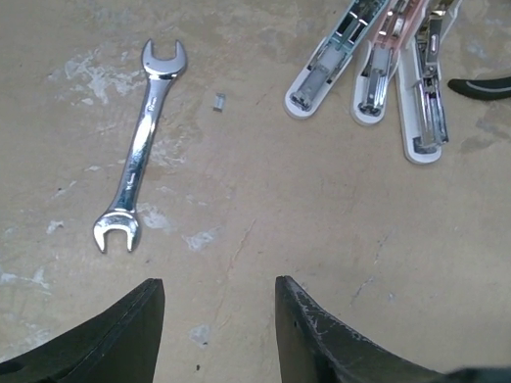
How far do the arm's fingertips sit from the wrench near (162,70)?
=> about 232mm
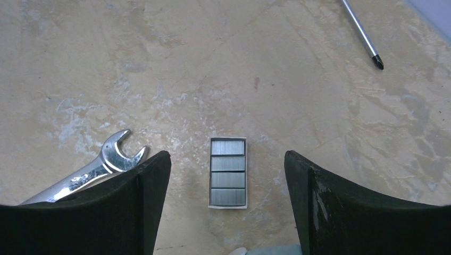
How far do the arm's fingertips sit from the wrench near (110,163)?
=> about 102mm
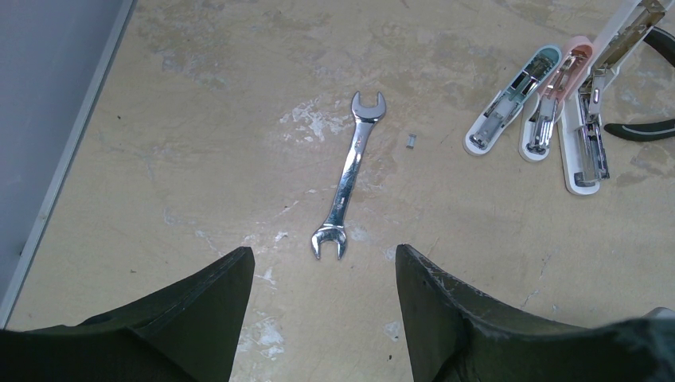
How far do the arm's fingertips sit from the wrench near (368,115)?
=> about 222mm
